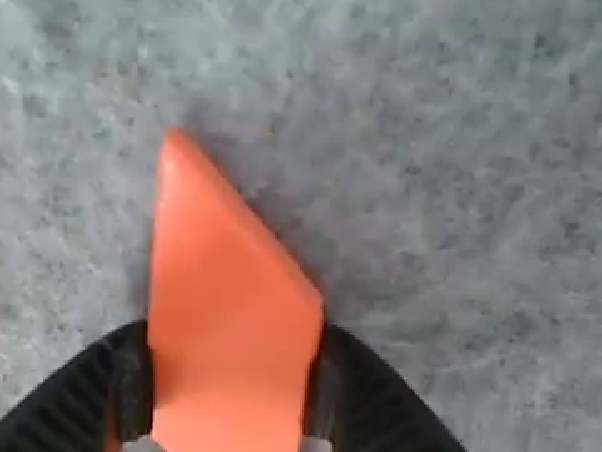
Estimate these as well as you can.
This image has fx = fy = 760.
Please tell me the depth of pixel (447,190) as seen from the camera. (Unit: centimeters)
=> 11.1
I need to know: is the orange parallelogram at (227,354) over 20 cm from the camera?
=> no
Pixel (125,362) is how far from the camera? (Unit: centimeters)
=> 10.7
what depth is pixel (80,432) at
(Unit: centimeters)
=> 9.4
